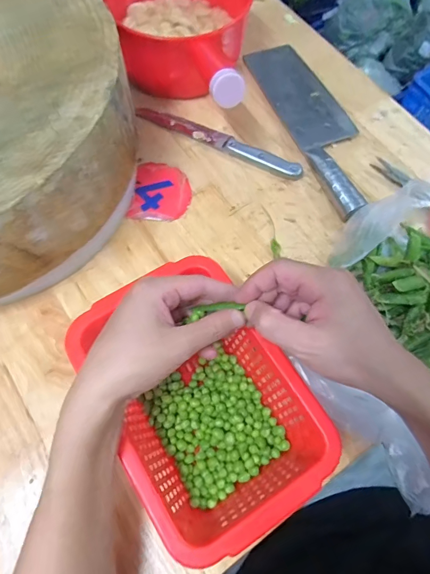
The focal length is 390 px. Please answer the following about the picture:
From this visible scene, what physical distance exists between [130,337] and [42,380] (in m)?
0.180

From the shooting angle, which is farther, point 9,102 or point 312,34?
point 312,34

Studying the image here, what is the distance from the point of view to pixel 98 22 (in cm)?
39.1

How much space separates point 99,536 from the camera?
28.4cm

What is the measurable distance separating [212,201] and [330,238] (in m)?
0.154

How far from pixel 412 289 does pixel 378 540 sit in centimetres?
30.3

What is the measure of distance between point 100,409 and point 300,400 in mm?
167

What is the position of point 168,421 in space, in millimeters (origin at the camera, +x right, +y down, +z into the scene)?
(-45, 131, 380)

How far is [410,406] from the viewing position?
28.5cm

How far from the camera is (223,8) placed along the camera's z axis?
561mm

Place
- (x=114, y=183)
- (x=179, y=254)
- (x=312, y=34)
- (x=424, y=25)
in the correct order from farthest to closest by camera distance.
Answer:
(x=424, y=25) > (x=312, y=34) > (x=179, y=254) > (x=114, y=183)

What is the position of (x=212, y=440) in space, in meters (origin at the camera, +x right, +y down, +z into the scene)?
(-0.003, 0.149, 0.378)

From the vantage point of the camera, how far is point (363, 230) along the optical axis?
1.466 feet

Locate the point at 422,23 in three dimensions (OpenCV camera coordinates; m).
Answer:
(0.688, -0.874, 1.293)

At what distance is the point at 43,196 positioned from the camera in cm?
32.9

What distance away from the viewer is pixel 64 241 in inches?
15.50

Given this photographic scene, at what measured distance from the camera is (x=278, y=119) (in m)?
0.553

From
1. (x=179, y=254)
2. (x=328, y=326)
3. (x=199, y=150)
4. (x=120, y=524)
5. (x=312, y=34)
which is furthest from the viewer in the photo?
(x=312, y=34)

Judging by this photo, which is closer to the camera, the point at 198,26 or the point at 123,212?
the point at 123,212

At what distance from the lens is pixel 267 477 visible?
347 mm

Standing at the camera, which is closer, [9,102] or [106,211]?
[9,102]

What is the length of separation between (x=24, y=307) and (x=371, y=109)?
537 millimetres
